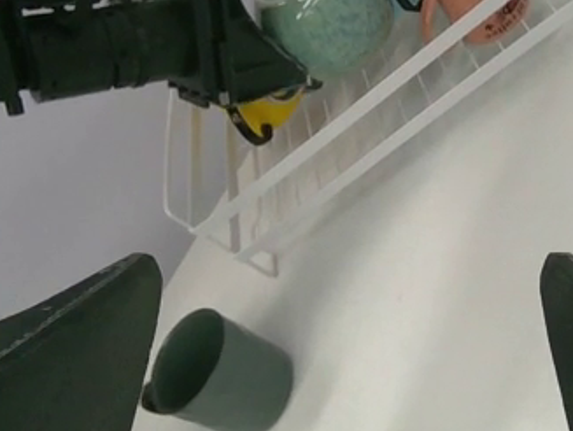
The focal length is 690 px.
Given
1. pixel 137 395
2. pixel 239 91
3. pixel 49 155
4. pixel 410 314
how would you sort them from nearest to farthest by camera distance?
1. pixel 137 395
2. pixel 239 91
3. pixel 410 314
4. pixel 49 155

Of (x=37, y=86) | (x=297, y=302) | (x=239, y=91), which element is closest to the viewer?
(x=37, y=86)

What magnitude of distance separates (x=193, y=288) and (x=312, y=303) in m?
0.207

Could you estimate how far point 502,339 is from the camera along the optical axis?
48.0cm

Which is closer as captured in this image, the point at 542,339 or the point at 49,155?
the point at 542,339

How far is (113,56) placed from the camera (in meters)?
0.456

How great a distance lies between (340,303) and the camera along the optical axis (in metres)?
0.618

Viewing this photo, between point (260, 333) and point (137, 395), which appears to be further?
point (260, 333)

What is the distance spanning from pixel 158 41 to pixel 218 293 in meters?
0.358

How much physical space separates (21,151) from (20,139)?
14 millimetres

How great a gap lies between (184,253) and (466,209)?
1.497ft

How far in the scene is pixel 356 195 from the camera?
2.222 ft

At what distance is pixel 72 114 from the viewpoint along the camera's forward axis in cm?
81.3

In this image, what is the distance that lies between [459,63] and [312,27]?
179 millimetres

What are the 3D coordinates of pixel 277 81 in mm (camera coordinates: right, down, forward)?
(-6, -104, 535)

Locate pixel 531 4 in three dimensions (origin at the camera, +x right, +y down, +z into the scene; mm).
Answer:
(213, -184, 568)

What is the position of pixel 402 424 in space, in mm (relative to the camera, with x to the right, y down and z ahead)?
(86, 154, 508)

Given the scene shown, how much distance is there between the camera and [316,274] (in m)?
0.663

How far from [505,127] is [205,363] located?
331mm

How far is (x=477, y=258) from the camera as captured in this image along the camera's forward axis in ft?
1.743

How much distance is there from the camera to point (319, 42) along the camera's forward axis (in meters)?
0.530

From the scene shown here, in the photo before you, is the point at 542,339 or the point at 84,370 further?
the point at 542,339

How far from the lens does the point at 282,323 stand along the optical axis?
0.662 m
